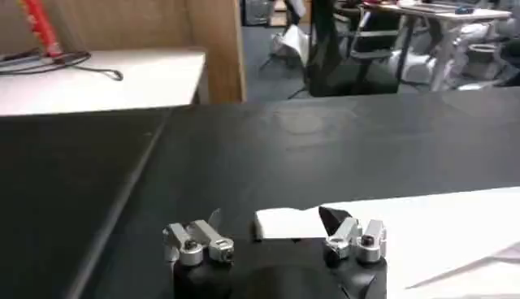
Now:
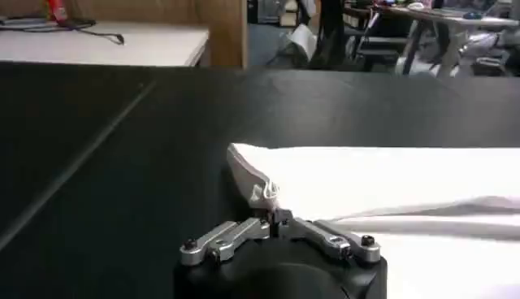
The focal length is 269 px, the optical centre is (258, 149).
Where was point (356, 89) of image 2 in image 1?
[361, 118]
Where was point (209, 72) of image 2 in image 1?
[212, 109]
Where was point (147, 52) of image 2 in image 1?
[146, 88]
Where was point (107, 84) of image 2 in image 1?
[114, 135]
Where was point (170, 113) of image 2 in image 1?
[181, 166]
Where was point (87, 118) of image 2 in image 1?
[100, 180]
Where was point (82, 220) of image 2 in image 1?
out of view
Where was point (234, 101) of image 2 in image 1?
[242, 145]
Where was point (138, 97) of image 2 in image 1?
[147, 149]
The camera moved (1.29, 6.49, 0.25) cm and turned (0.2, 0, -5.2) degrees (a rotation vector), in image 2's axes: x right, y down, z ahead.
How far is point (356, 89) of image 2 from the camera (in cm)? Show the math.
In image 1: (361, 118)
Lens distortion: small
Without the rotation = (361, 118) rotated by (-0.2, 0, 5.2) degrees = (363, 128)
Parallax in y = 128 − 89 = 39 px
Pixels from centre = 128 − 149 = -21 px
Depth = (focal length × move down − pixels from centre × move ahead) ÷ parallax = (269 × 6.49 − (-21) × 0.25) ÷ 39 = (1745.81 − (-5.25)) ÷ 39 = 1751.06 ÷ 39 = 44.9 cm
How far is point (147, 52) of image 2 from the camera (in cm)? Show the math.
In image 1: (146, 88)
Lens distortion: small
Without the rotation = (146, 88) rotated by (-0.2, 0, 5.2) degrees = (152, 79)
Parallax in y = 79 − 52 = 27 px
Pixels from centre = 79 − 149 = -70 px
Depth = (focal length × move down − pixels from centre × move ahead) ÷ parallax = (269 × 6.49 − (-70) × 0.25) ÷ 27 = (1745.81 − (-17.5)) ÷ 27 = 1763.31 ÷ 27 = 65.3 cm
